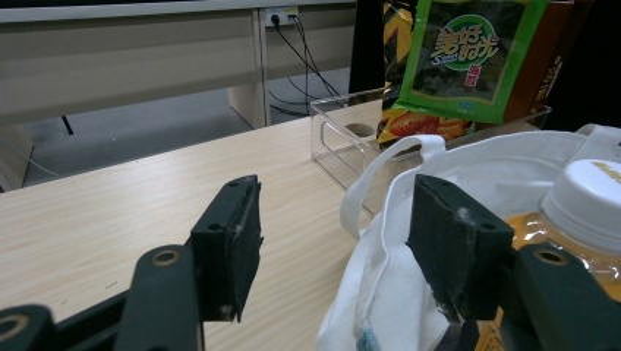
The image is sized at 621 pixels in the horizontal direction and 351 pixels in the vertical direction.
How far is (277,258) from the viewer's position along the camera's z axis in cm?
28.6

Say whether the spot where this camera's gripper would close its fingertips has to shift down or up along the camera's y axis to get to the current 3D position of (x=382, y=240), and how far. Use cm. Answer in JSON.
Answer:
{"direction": "down", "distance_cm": 2.3}

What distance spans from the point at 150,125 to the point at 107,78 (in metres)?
0.64

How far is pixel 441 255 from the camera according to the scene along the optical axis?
84mm

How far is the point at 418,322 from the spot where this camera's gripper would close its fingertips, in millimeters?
104

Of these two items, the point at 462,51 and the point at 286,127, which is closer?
the point at 462,51

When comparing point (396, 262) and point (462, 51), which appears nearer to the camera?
point (396, 262)

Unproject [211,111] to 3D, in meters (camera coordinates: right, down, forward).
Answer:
(-0.633, -0.413, 2.040)

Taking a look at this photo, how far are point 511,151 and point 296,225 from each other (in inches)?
7.87

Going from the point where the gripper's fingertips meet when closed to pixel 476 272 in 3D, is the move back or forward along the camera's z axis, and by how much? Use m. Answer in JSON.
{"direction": "back", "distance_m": 0.042}

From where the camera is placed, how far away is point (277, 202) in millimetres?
350

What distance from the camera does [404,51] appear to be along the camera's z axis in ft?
1.20

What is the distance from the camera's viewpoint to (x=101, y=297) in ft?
0.82

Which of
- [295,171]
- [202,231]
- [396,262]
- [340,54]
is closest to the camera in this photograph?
[202,231]

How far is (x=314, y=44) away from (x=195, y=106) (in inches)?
37.15

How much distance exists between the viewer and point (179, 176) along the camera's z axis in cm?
39.0

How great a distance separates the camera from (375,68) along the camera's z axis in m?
1.42

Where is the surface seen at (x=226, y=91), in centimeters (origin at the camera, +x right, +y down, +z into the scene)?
(-61.3, -61.9, 231.9)

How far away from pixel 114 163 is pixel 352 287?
1.66m

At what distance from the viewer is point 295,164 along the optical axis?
0.41m

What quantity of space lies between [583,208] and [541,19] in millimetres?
307

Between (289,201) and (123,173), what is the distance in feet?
0.70

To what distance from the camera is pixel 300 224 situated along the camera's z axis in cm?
32.2

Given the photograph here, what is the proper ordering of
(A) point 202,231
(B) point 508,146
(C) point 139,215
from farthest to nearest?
(C) point 139,215 → (B) point 508,146 → (A) point 202,231

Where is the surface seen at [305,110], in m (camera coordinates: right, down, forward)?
(-0.033, -0.425, 2.057)

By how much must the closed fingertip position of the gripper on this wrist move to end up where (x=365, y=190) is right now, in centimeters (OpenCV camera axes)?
(3.0, 0.3, 11.5)

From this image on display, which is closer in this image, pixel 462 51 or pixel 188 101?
pixel 462 51
